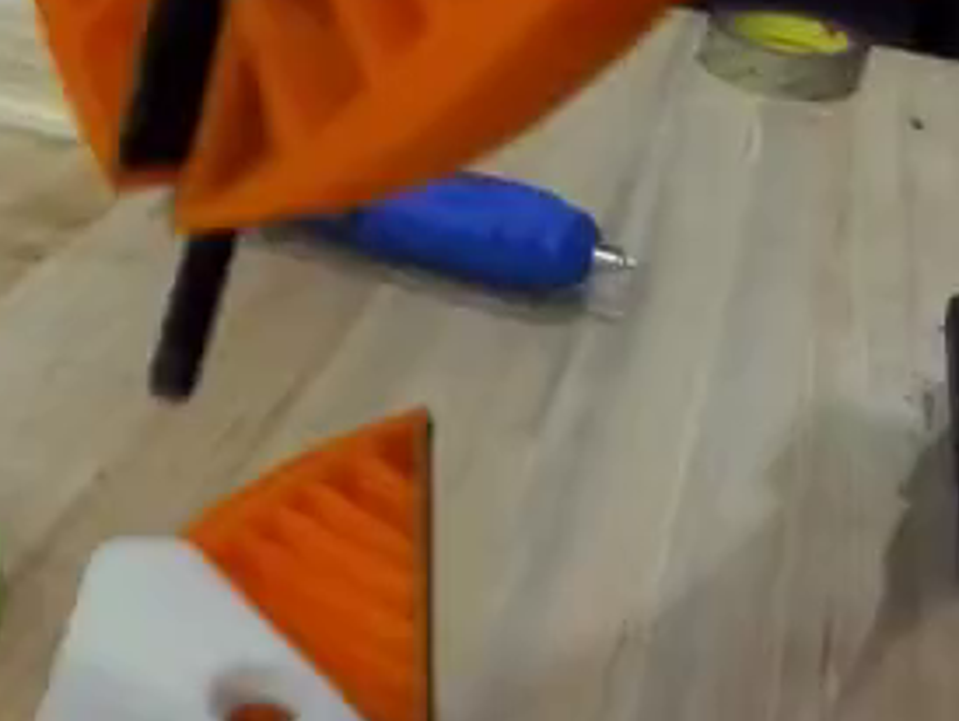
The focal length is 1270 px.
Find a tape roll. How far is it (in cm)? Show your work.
Location: (789, 57)
Opposite edges: (705, 42), (860, 67)
Apparent size = sqrt((860 - 705)**2 + (67 - 42)**2) = 157 px
Physical size ~ 9.9 cm
Distance = focal length * physical size / apparent size = 1270 * 9.9 / 157 = 80.1 cm
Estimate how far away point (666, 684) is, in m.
0.38
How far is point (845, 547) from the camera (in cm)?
44.2
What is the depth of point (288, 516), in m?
0.14
